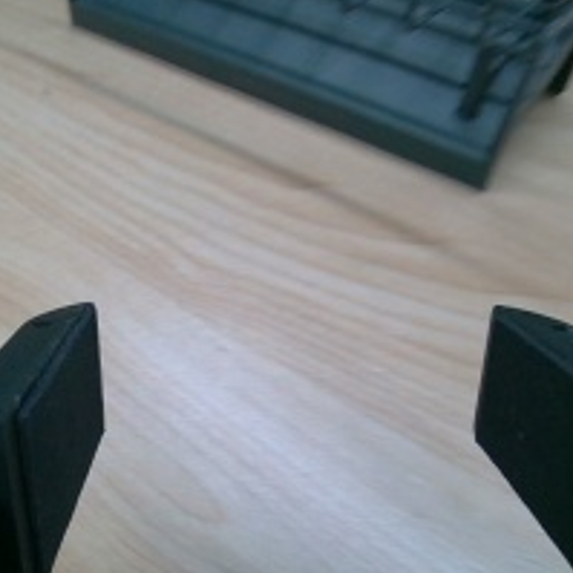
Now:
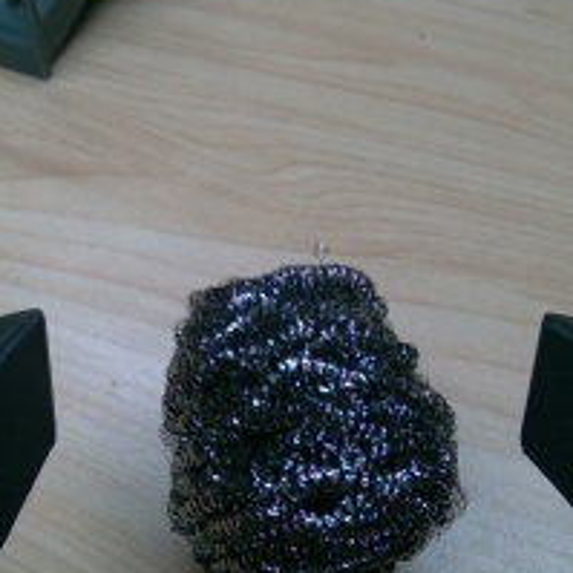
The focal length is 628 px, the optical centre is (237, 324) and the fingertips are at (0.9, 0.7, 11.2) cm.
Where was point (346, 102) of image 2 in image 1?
out of view
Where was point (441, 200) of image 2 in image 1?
out of view
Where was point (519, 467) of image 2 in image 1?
out of view
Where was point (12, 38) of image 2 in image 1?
[458, 148]
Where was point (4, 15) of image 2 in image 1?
[448, 125]
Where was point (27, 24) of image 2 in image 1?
[479, 137]
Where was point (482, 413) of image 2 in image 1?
out of view
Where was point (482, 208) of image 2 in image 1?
out of view
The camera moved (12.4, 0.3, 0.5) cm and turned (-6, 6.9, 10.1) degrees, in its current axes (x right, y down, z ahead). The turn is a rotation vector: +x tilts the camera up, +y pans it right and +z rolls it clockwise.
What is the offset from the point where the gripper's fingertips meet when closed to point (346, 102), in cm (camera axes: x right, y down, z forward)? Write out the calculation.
In image 1: out of view, so can't triangulate
Estimated depth ≈ 22.6 cm
Right of the camera = (x − centre x) × depth / focal length = (346 − 237) × 22.6 / 628 = 3.9 cm
Down from the camera = (y − centre y) × depth / focal length = (102 − 324) × 22.6 / 628 = -8.0 cm
From the fingertips = (right, down, depth) − fingertips = (3.9, -8.0, 22.6) − (0.9, 0.7, 11.2) = (3.0, -8.7, 11.4) cm
Between the fingers? no
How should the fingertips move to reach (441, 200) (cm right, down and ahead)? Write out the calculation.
In image 1: out of view, so can't triangulate
Estimated depth ≈ 19.8 cm
Right of the camera = (x − centre x) × depth / focal length = (441 − 237) × 19.8 / 628 = 6.4 cm
Down from the camera = (y − centre y) × depth / focal length = (200 − 324) × 19.8 / 628 = -3.9 cm
From the fingertips = (right, down, depth) − fingertips = (6.4, -3.9, 19.8) − (0.9, 0.7, 11.2) = (5.5, -4.6, 8.6) cm
Between the fingers? no
